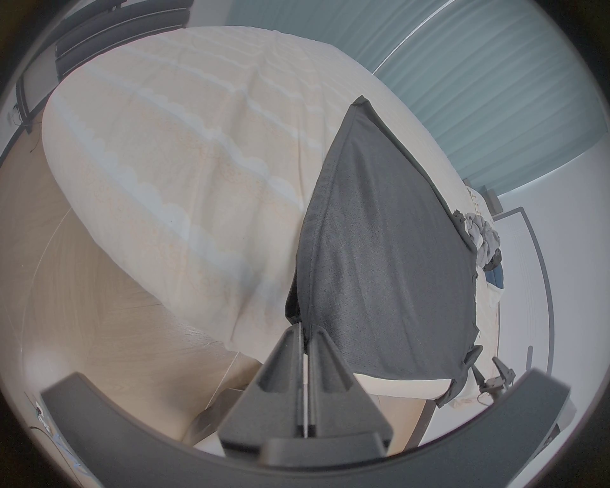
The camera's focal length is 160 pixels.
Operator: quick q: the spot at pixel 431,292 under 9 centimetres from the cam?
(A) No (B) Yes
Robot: A
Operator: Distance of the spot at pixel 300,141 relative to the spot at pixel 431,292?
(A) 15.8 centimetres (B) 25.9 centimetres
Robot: B
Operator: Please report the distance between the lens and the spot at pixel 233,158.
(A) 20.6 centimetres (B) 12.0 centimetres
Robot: B
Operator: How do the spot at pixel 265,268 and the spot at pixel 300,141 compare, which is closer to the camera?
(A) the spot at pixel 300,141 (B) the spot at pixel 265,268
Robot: B
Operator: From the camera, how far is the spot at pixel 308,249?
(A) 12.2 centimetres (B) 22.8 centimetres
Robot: A
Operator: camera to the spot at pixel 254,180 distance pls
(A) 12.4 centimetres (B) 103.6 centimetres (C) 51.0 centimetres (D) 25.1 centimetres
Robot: A
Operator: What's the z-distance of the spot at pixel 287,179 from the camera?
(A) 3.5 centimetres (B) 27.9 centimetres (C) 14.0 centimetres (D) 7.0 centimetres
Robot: C
